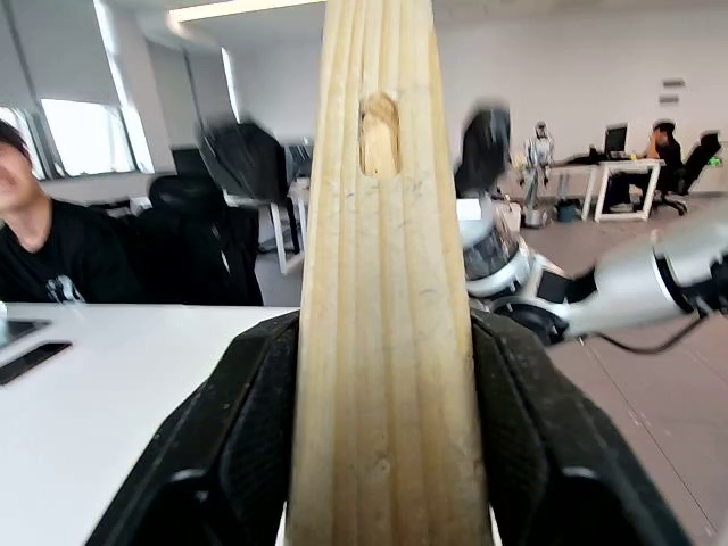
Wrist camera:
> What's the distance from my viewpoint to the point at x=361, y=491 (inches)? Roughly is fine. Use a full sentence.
Looking through the camera, the point at x=361, y=491 is about 3 inches away.
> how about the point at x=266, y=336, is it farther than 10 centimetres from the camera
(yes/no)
No
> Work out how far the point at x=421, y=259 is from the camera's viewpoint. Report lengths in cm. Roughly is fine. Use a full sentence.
The range from the camera to the point at x=421, y=259 is 8 centimetres.
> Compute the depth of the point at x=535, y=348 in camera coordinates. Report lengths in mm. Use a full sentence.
Looking through the camera, the point at x=535, y=348 is about 67 millimetres away.
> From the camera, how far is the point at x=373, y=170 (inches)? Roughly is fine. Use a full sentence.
Measured from the camera, the point at x=373, y=170 is 4 inches away.
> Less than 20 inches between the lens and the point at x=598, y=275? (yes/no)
Yes
